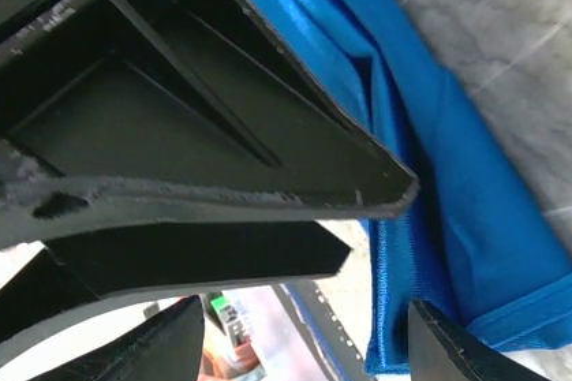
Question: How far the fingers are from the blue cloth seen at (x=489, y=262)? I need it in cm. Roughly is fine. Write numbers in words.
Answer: Five centimetres

